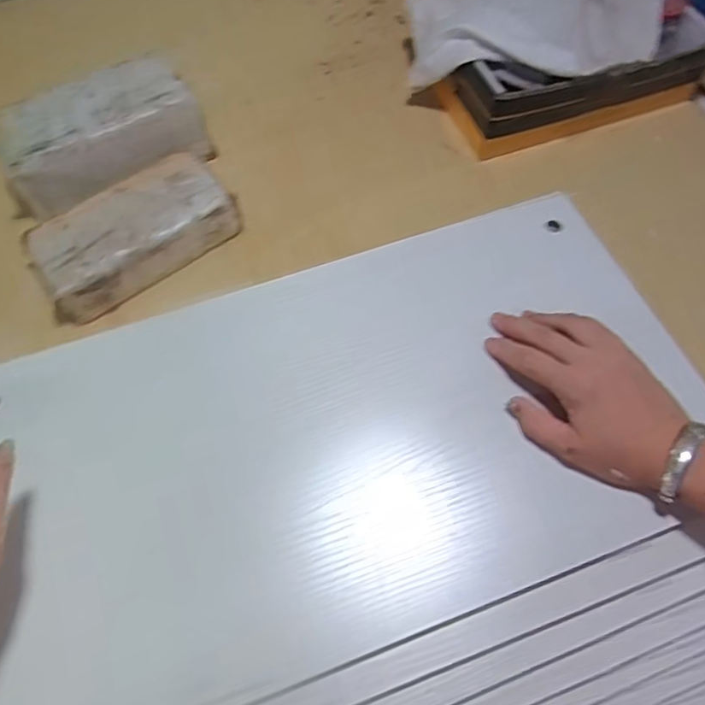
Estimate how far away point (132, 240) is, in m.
0.599
